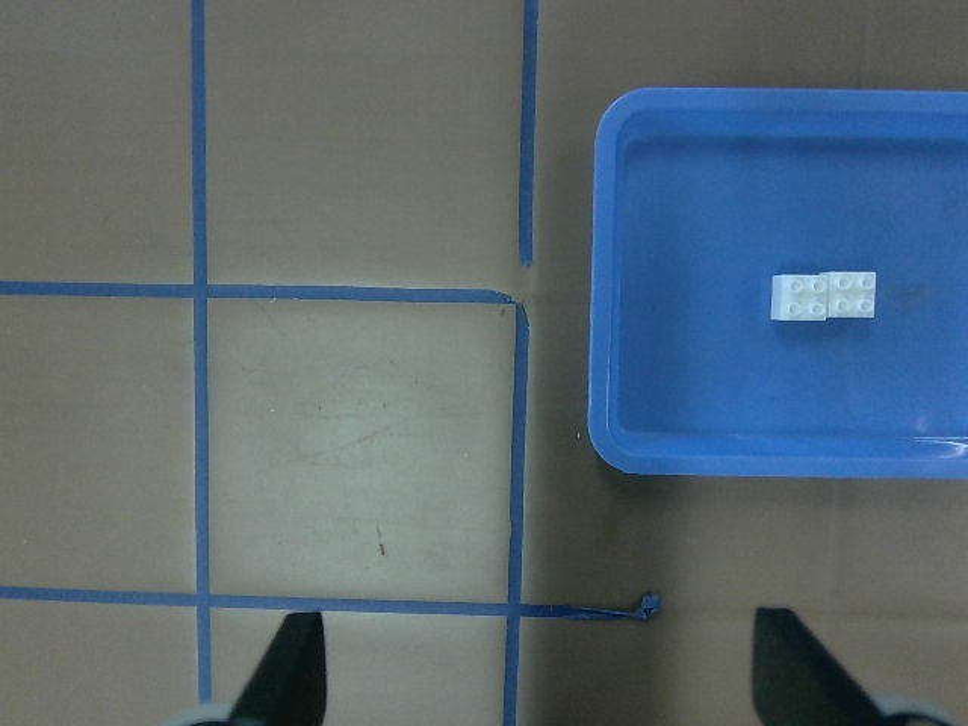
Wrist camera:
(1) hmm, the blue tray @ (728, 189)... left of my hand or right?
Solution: Hmm, right.
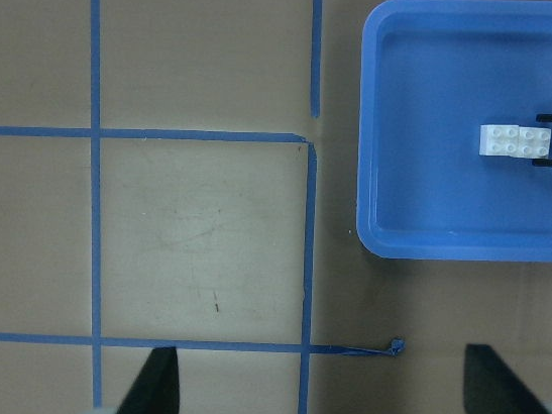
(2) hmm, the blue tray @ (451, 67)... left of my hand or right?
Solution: Hmm, right.
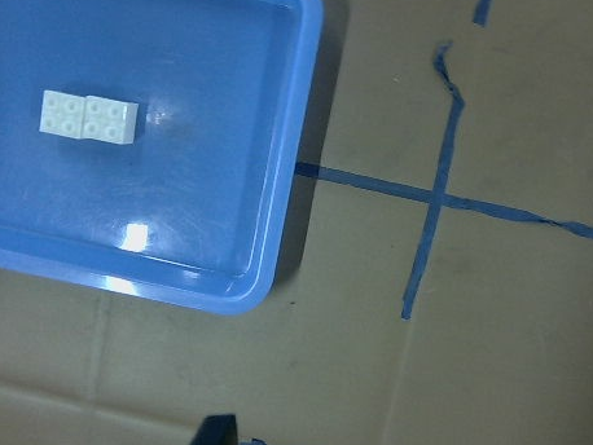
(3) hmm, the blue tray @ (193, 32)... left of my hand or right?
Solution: Hmm, left.
